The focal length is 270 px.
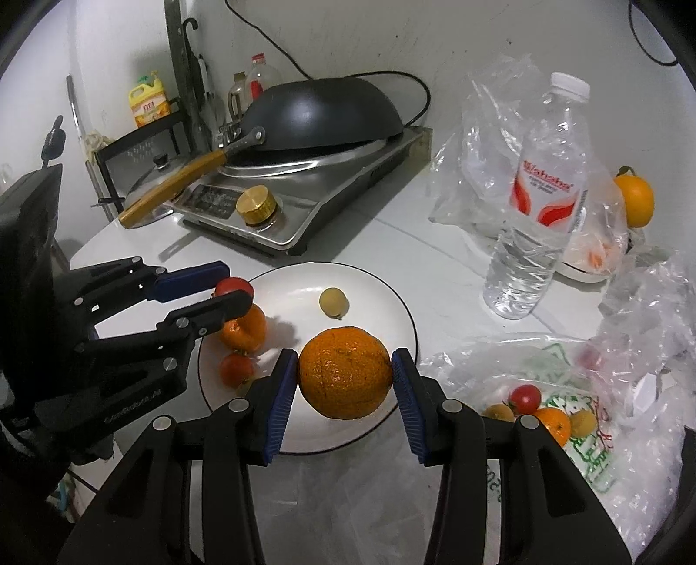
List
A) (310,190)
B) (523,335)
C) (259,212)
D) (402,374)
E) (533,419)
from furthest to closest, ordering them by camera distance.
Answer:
(310,190)
(259,212)
(523,335)
(402,374)
(533,419)

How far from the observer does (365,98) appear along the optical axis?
13.53 inches

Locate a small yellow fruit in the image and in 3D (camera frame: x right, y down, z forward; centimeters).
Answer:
(333, 302), at (-0.9, 1.6, 23.2)

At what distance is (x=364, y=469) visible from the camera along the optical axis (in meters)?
0.152

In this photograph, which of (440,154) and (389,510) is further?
(440,154)

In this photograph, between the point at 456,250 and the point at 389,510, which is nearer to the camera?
the point at 389,510

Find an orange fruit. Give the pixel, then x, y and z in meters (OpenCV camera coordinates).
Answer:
[248,333], at (-0.076, 0.039, 0.201)

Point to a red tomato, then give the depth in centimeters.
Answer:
(234, 287), 16.1 centimeters

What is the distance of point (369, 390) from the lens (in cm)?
10.3

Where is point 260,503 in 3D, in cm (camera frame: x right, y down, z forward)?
(-5.9, 15.6, 13.5)

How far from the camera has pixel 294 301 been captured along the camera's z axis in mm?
255

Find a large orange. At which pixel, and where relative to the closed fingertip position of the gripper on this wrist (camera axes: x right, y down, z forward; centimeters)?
(346, 378), offset (0.0, 0.1, -2.7)

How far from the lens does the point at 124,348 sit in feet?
0.295

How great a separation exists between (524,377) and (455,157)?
251 mm

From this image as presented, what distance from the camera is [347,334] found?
0.389 ft

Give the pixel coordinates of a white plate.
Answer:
[383, 287]

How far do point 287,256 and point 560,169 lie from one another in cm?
29.7

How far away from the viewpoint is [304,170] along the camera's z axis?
1.026ft

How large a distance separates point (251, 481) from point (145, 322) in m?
0.234

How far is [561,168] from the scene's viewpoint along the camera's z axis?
125mm

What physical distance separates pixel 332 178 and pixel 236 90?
0.581 m

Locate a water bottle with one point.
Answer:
(540,200)

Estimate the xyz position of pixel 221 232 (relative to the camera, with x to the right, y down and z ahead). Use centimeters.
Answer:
(-18.2, -7.6, 36.2)
